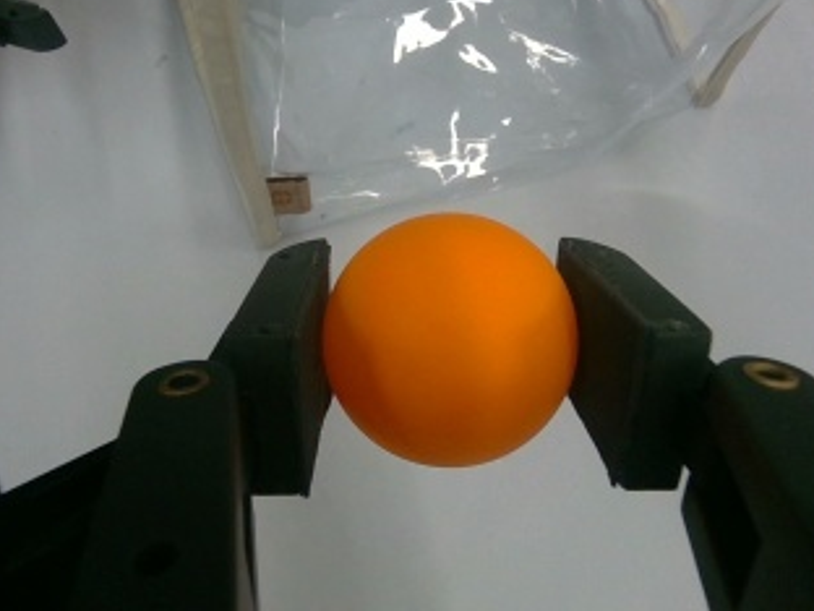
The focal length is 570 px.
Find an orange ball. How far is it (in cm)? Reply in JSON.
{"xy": [450, 359], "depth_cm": 8.4}
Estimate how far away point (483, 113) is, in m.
0.300
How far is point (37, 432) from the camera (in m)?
0.274
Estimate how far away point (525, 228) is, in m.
0.288
